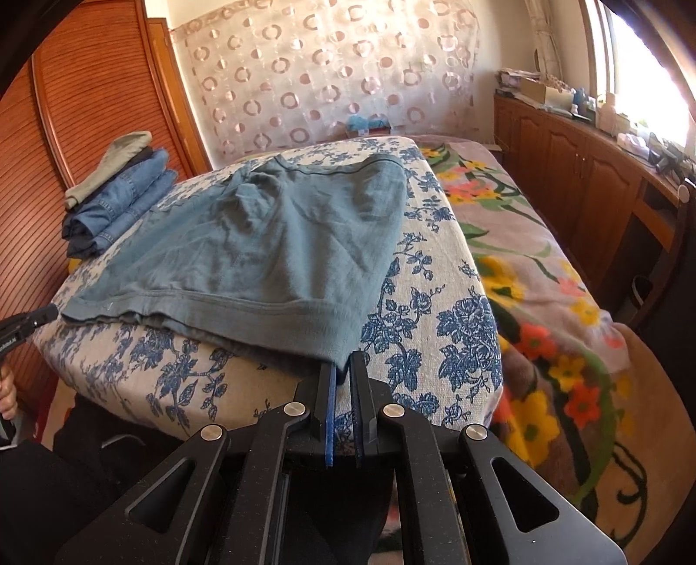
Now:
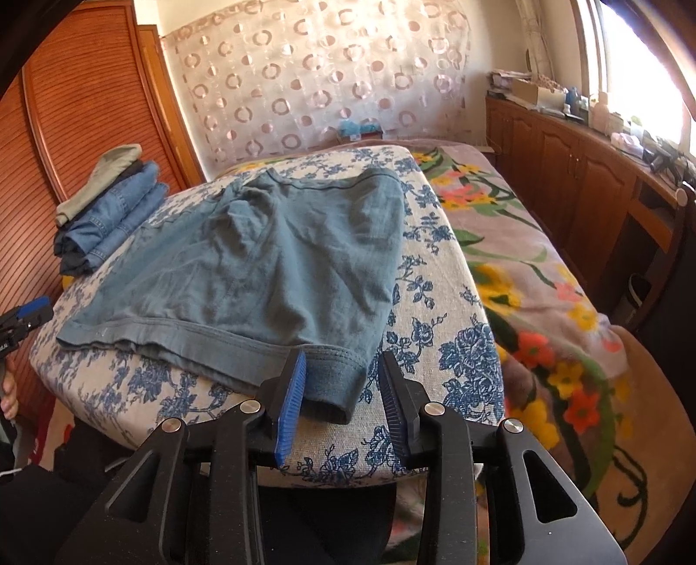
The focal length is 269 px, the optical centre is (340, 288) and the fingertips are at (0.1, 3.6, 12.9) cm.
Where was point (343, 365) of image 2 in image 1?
[339, 322]
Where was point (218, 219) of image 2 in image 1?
[226, 200]
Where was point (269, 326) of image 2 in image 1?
[269, 290]
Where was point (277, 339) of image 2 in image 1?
[275, 299]
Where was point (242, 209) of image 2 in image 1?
[250, 192]
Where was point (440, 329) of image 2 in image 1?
[438, 298]
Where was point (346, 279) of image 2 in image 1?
[346, 245]
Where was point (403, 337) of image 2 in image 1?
[402, 305]
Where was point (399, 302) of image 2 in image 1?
[399, 273]
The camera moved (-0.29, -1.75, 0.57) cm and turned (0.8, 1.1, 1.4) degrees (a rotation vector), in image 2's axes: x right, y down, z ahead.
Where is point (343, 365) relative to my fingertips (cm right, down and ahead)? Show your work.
Match in image 1: (339, 322)
Lens distortion: small
Without the rotation = (339, 322) rotated by (-0.8, -1.1, -1.4) degrees = (335, 326)
Shift in y = 326 - 365 = -39 px
Pixels from centre = 326 - 288 = 38 px
Depth = (focal length × move down - pixels from centre × move ahead) / shift = (269 × (-1.75) - 38 × 0.57) / (-39) = (-470.75 - 21.66) / (-39) = -492.41 / (-39) = 12.6 cm
Right of the camera = (x - centre x) × depth / focal length = (343 - 340) × 12.6 / 269 = 0.1 cm
Down from the camera = (y - centre y) × depth / focal length = (365 - 288) × 12.6 / 269 = 3.6 cm
From the fingertips = (right, down, depth) - fingertips = (0.1, 3.6, 12.6) - (0.1, 3.6, 12.9) = (0.0, 0.0, -0.3) cm
Between the fingers? yes
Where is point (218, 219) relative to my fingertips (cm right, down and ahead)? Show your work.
Match in image 1: (226, 200)
Lens distortion: too large to triangulate
Depth ≈ 29.9 cm
Right of the camera ≈ -15.0 cm
Down from the camera ≈ -8.5 cm
From the fingertips = (right, down, depth) - fingertips = (-15.0, -8.5, 29.9) - (0.1, 3.6, 12.9) = (-15.1, -12.1, 17.0) cm
Between the fingers? no
